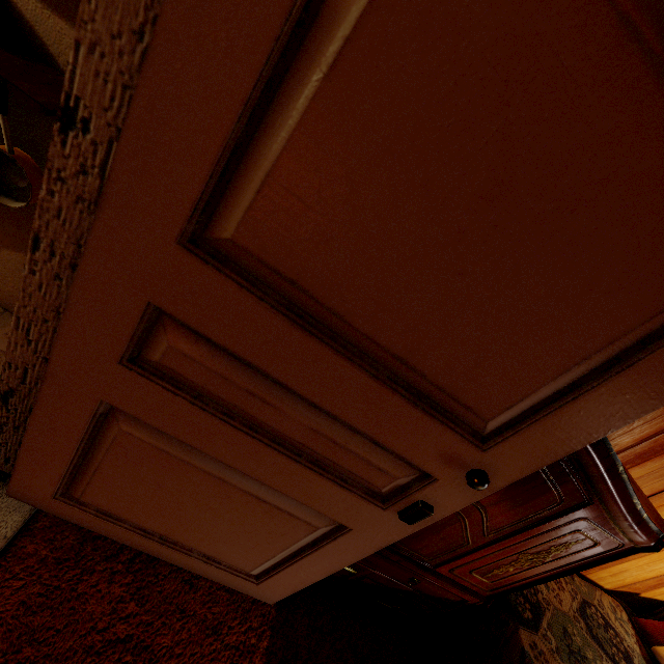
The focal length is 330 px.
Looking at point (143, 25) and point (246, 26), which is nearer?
point (246, 26)

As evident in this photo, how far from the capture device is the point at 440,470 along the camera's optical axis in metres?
0.87

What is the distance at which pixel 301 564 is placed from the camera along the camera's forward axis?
1223mm

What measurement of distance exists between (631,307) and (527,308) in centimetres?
17

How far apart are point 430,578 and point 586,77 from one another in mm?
1827

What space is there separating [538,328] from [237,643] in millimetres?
1608

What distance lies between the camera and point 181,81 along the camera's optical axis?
0.48 metres

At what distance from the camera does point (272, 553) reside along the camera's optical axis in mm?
1198

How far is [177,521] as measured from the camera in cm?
114

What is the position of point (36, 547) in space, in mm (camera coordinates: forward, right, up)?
(1152, -1025, -747)

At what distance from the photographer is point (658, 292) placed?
1.86 ft

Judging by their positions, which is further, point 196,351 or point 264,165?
point 196,351

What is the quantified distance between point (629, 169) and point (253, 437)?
0.91m

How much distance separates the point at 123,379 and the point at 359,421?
58cm

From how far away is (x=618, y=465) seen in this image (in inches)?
40.8

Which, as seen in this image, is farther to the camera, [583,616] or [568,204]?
[583,616]

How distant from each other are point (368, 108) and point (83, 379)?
87 cm

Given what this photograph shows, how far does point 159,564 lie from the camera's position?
1325 millimetres

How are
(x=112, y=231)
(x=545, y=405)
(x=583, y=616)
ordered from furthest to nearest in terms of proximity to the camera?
(x=583, y=616), (x=545, y=405), (x=112, y=231)

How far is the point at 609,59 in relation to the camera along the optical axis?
419 mm

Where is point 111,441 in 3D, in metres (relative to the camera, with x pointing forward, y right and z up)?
(0.94, -0.63, -0.31)

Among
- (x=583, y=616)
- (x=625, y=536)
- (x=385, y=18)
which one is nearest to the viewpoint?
(x=385, y=18)

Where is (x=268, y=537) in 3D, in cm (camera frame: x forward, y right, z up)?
(114, -22, -71)
